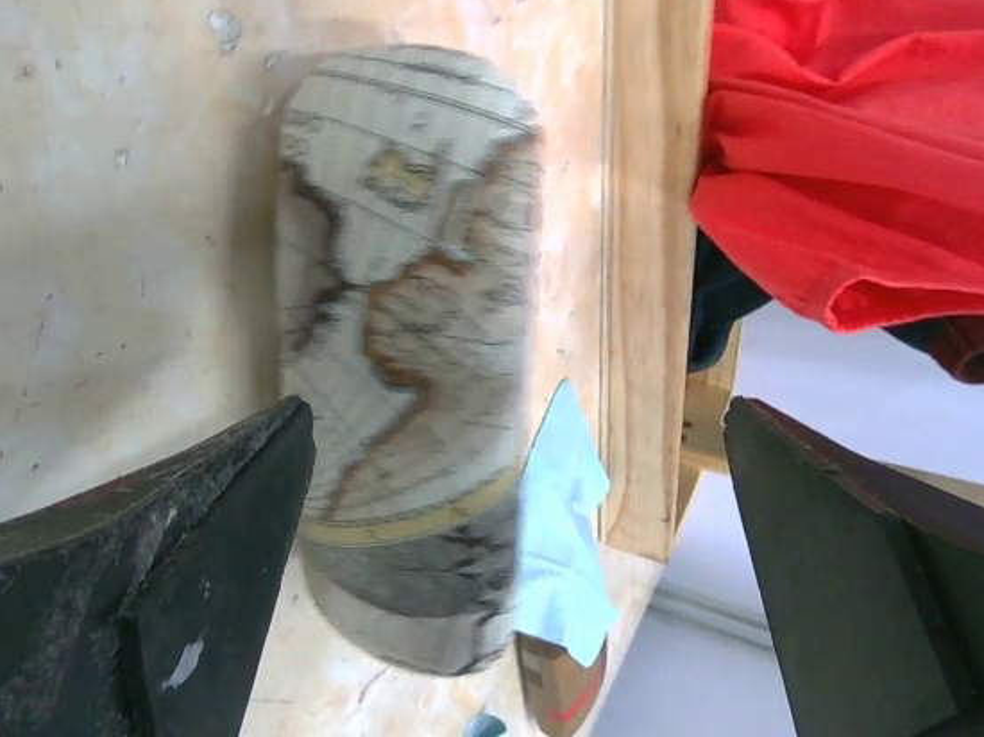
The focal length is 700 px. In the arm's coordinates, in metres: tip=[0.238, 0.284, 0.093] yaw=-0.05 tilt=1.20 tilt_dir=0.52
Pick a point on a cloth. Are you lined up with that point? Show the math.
Cloth: at (909, 138)
Spot straight below the gripper: (515, 406)
Offset right in the image ~ 0.223 m
Offset up in the image ~ 0.041 m
Image right, in the arm's axes = (cos(yaw), sin(yaw)) = (cos(-0.05), sin(-0.05)) = (0.999, -0.050)
Image up, in the arm's axes = (-sin(yaw), cos(yaw)) = (0.050, 0.999)
Move = offset right * image right + offset up * image up = 0.223 * (0.999, -0.050) + 0.041 * (0.050, 0.999) = (0.225, 0.030) m
Target = tip + move = (0.238, 0.284) + (0.225, 0.030) = (0.463, 0.314) m
Distance to move = sqrt(0.225**2 + 0.030**2) = 0.227 m
Lined up (within 0.02 m)? 0.227 >= 0.02, so no
